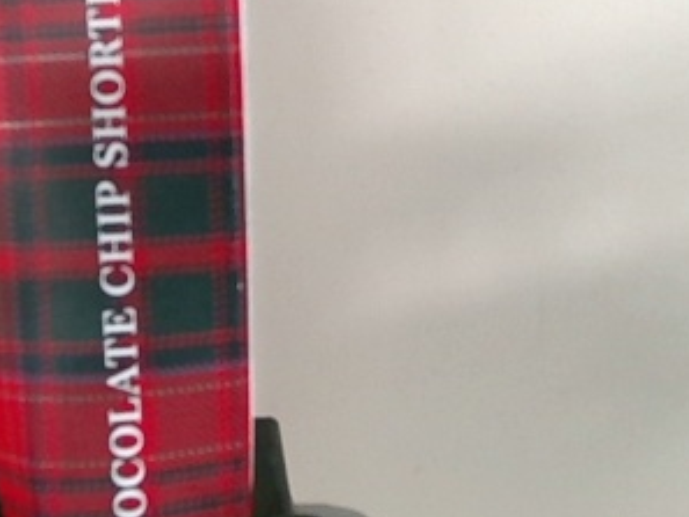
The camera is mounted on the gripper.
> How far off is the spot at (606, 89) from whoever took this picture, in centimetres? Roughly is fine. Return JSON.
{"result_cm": 28}
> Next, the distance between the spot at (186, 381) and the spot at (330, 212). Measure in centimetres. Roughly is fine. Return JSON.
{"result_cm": 16}
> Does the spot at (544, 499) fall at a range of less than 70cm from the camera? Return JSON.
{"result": true}
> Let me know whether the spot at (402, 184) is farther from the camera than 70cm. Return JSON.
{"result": false}
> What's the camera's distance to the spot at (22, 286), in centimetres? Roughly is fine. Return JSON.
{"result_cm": 11}
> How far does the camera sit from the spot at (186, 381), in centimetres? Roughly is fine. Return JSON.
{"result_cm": 12}
